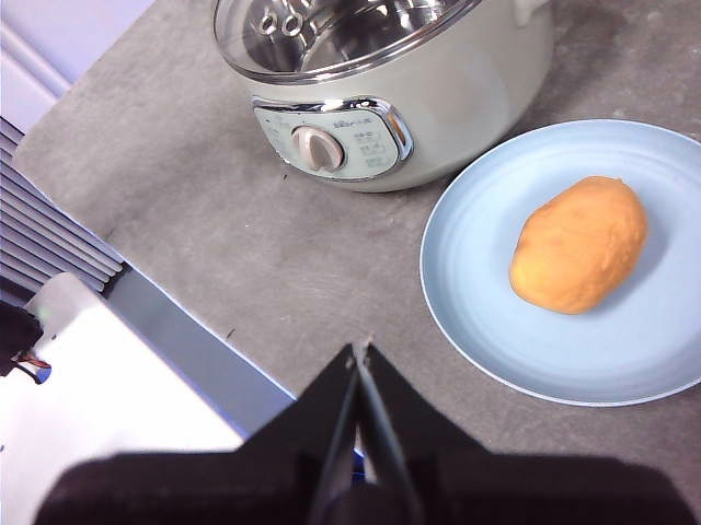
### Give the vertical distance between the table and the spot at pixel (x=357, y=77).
12.7 centimeters.

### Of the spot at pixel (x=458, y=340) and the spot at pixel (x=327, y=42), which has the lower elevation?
The spot at pixel (x=458, y=340).

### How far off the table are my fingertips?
19.6 centimeters.

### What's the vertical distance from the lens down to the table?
31.5 centimeters.

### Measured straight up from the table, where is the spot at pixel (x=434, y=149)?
5.4 centimeters.

